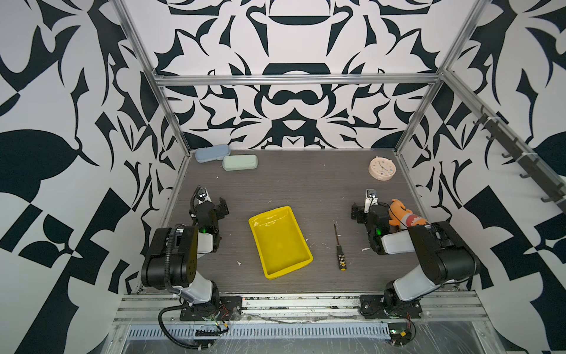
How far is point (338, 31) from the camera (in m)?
0.828
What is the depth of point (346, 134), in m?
1.207
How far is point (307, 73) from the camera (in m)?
0.951
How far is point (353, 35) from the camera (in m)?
0.839
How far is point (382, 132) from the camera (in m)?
1.202
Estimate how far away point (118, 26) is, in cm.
78.1
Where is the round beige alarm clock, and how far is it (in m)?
(380, 168), 1.124 m
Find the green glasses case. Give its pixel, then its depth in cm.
(244, 162), 114.5 cm
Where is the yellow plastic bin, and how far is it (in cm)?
(281, 248), 91.5 cm
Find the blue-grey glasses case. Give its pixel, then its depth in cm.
(202, 155), 118.3 cm
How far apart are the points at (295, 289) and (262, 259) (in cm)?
16.2
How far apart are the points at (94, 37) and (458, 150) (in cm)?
130.0
